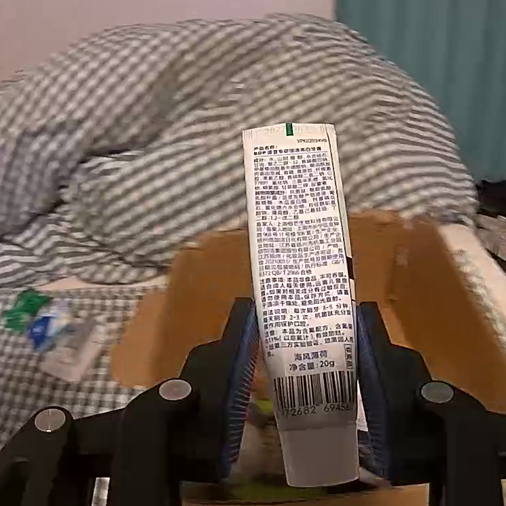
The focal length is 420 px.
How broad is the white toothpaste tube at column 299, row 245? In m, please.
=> It measures about 0.028 metres.
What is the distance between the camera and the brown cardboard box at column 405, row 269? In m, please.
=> 0.450 metres or so.
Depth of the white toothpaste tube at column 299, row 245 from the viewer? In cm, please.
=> The camera is 12.4 centimetres from the white toothpaste tube at column 299, row 245.
